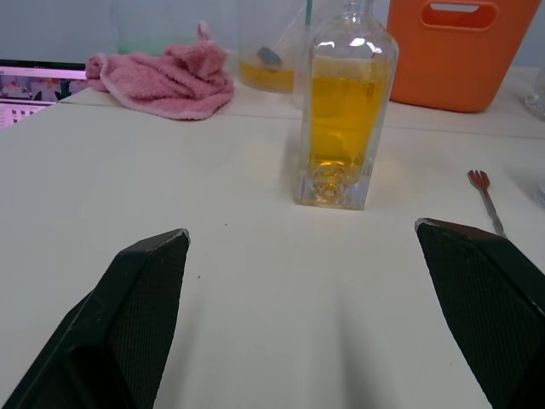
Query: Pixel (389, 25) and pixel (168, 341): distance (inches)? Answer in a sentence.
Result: In the real scene, pixel (389, 25) and pixel (168, 341) are separated by 18.2 inches, point to point.
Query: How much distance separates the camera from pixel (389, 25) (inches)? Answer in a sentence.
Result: Seen from the camera, pixel (389, 25) lies at a depth of 16.6 inches.
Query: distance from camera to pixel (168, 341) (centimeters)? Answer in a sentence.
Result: The z-distance from the camera to pixel (168, 341) is 8.3 centimeters.
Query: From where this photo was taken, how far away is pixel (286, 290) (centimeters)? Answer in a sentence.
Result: From the viewpoint of this photo, pixel (286, 290) is 17.9 centimeters away.
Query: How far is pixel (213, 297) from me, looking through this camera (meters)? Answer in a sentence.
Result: Pixel (213, 297) is at a depth of 0.173 meters.
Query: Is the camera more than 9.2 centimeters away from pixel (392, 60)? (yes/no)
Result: Yes
